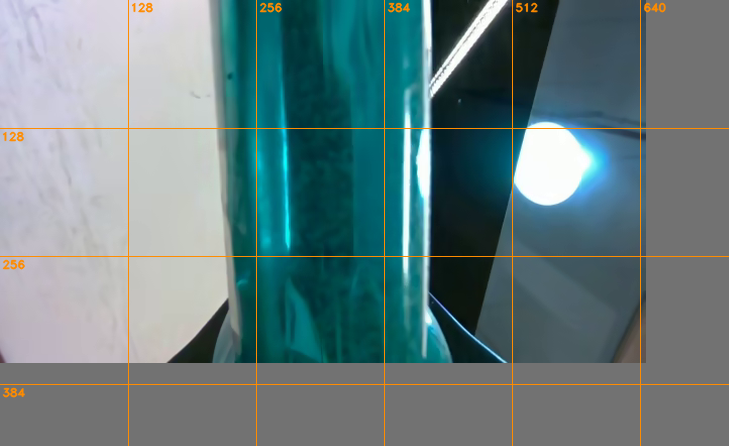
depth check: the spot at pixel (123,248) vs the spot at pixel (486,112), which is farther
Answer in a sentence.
The more distant is the spot at pixel (486,112).

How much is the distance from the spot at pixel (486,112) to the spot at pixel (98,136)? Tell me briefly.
Best guess: 2.377 m.

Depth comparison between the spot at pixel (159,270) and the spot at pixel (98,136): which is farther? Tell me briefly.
The spot at pixel (159,270).

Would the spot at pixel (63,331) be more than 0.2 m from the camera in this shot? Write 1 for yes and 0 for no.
1

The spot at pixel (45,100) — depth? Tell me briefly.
Looks like 0.343 m.

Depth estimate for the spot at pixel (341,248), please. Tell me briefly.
Maybe 0.060 m.

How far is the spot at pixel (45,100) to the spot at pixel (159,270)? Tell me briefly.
About 0.248 m apart.

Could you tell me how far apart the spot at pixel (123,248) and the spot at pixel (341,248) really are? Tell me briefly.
Roughly 0.459 m in a straight line.

